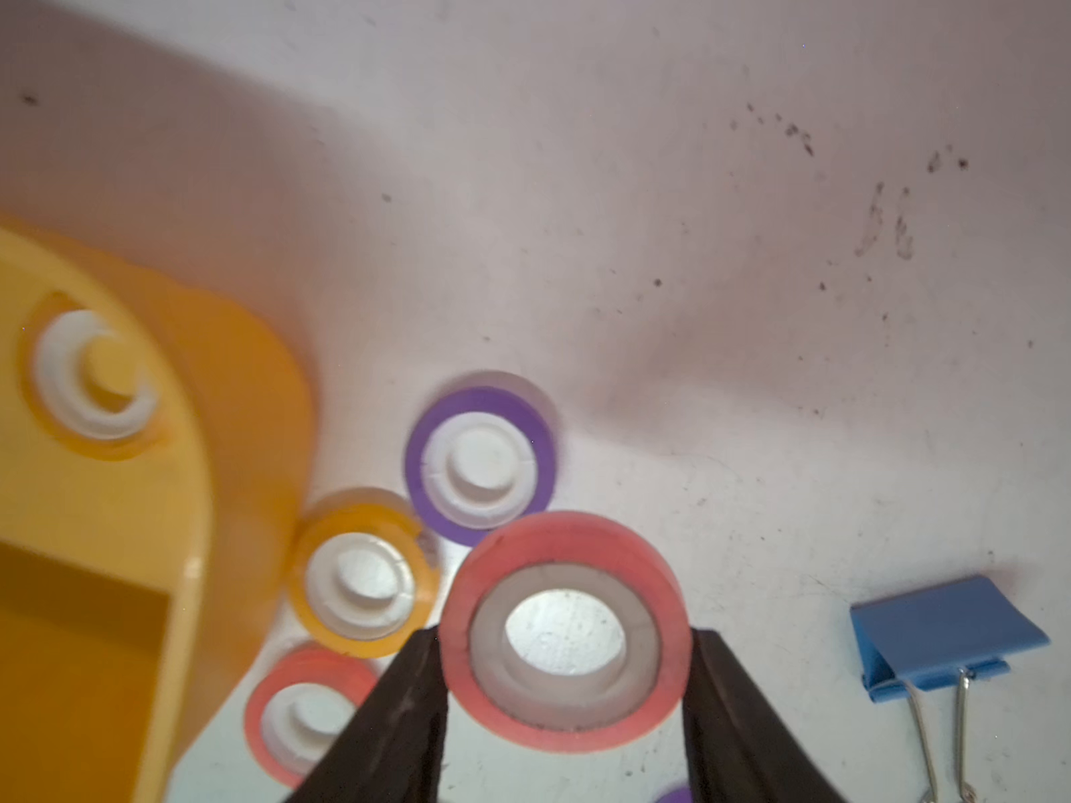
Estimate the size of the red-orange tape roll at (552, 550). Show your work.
Physical size ≈ 5.2 cm
Edges: (439, 632), (691, 632)
Apparent size = 691 - 439 = 252 px
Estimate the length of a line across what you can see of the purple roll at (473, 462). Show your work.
Physical size ≈ 5.3 cm
Edges: (409, 496), (546, 426)
Apparent size = √((546 - 409)² + (496 - 426)²) = 154 px
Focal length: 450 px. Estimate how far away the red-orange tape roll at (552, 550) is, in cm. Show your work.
Depth = focal length × physical size / apparent size = 450 × 5.2 / 252 = 9.3 cm
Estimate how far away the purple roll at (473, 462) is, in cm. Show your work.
Depth = focal length × physical size / apparent size = 450 × 5.3 / 154 = 15.5 cm
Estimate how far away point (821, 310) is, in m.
0.147
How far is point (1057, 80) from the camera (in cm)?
13.5
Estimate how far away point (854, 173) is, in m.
0.139
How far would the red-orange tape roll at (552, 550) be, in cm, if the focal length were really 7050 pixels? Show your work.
Depth = focal length × physical size / apparent size = 7050 × 5.2 / 252 = 145.5 cm
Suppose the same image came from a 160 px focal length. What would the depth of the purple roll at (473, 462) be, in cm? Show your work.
Depth = focal length × physical size / apparent size = 160 × 5.3 / 154 = 5.5 cm
